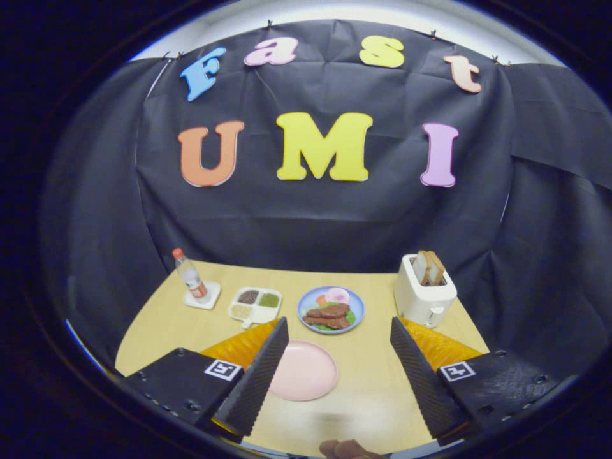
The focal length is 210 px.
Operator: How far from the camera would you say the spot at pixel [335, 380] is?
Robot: 34.2 cm
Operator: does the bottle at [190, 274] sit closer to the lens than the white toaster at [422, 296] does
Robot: no
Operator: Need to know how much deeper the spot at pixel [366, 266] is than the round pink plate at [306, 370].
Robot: 52.8 cm
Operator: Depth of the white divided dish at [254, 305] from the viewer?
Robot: 60.9 cm
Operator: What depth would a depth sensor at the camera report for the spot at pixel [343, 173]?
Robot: 75.8 cm
